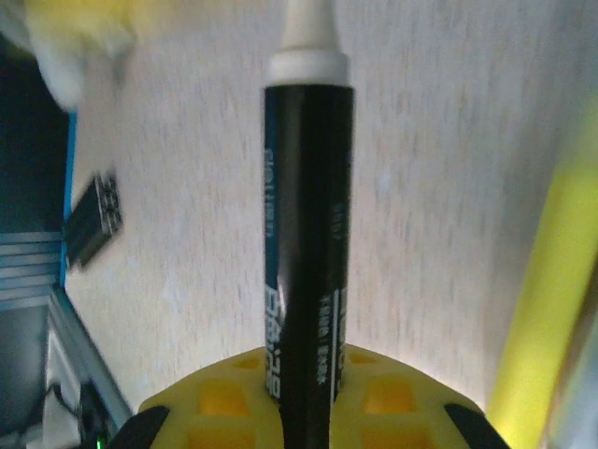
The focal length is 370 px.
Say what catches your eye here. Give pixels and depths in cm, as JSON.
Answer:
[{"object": "bare white nib", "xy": [304, 32], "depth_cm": 5.5}, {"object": "black pen", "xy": [307, 215], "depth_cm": 5.8}]

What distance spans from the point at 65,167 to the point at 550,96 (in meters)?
0.609

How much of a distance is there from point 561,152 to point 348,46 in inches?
3.86

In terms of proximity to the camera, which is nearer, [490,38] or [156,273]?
[490,38]

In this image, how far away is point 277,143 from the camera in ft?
0.190

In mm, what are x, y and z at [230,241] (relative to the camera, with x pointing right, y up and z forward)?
(-44, -9, 231)

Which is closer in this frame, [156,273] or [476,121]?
[476,121]

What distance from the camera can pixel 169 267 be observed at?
291mm

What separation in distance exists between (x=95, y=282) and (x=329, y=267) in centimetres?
44.5

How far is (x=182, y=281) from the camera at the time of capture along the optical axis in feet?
0.907

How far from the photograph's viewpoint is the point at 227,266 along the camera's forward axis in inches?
9.23

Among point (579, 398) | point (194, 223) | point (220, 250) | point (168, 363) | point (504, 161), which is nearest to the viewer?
point (579, 398)

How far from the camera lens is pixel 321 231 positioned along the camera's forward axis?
0.194 ft

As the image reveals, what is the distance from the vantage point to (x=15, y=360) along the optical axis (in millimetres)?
587

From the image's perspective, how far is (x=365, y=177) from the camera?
15.9 centimetres

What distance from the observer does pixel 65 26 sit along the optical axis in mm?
299

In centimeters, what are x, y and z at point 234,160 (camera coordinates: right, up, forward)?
(-4.1, 4.2, 22.6)

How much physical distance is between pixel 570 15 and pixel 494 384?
11.4cm
